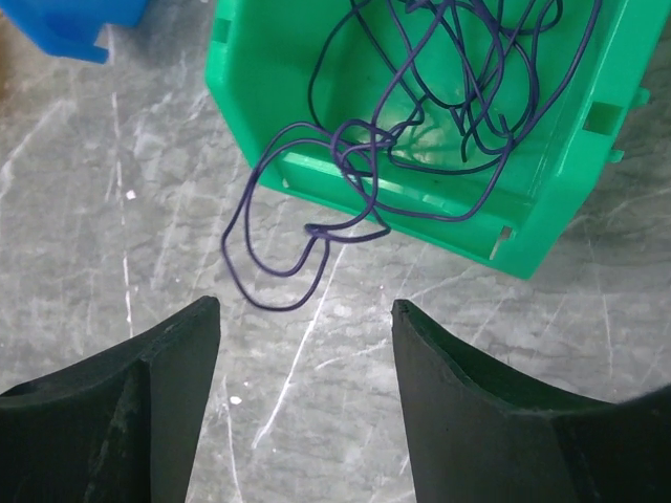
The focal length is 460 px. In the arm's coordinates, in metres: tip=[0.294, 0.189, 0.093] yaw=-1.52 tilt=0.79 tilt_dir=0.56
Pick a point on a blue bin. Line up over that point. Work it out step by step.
Blue bin: pixel (62, 23)
Spot straight below the gripper: (384, 257)
Error right in the image ≈ -0.142 m
Error up in the image ≈ 0.109 m
Image right, in the arm's axes = (cos(yaw), sin(yaw)) = (cos(-1.52), sin(-1.52)) = (0.051, -0.999)
Image up, in the arm's axes = (-sin(yaw), cos(yaw)) = (0.999, 0.051)
Move = error right × image right + error up × image up = -0.142 × (0.051, -0.999) + 0.109 × (0.999, 0.051) = (0.102, 0.147) m
New position = tip + move = (0.294, 0.189) + (0.102, 0.147) = (0.396, 0.336) m
Distance to move = √(0.102² + 0.147²) = 0.179 m
Already lined up (within 0.02 m)? 0.179 ≥ 0.02, so no
